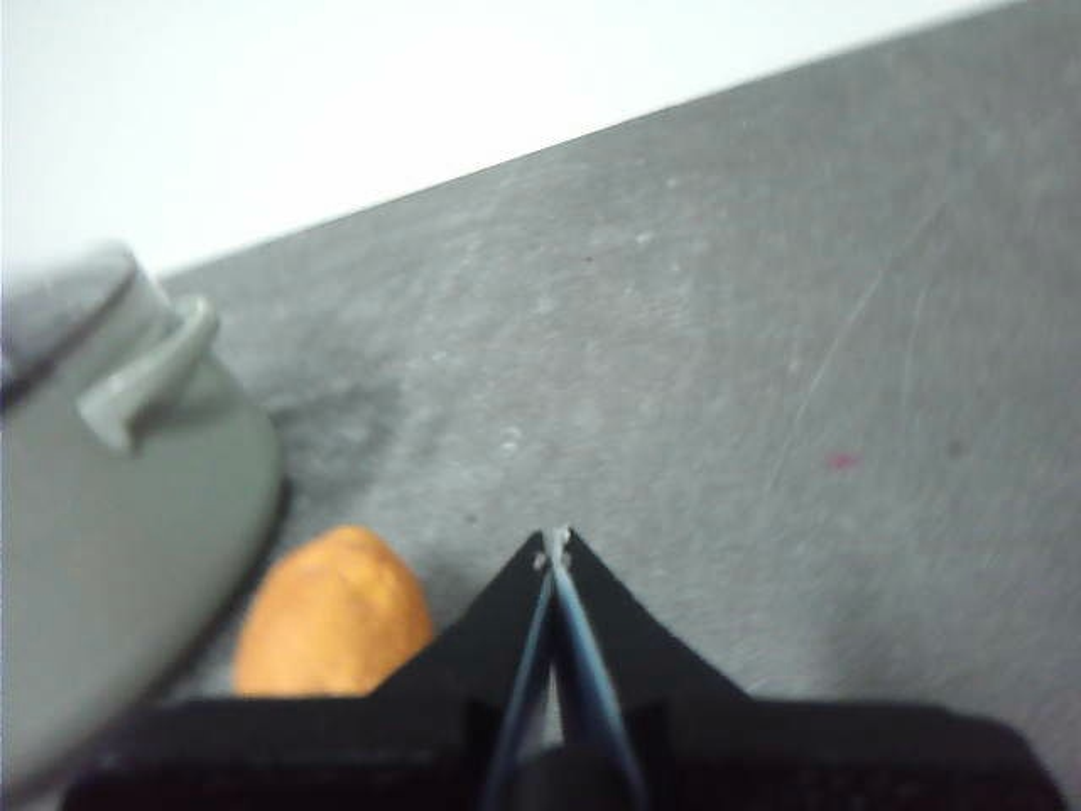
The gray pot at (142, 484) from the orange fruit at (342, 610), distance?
14.7 centimetres or so.
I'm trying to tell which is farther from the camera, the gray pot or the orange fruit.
That's the gray pot.
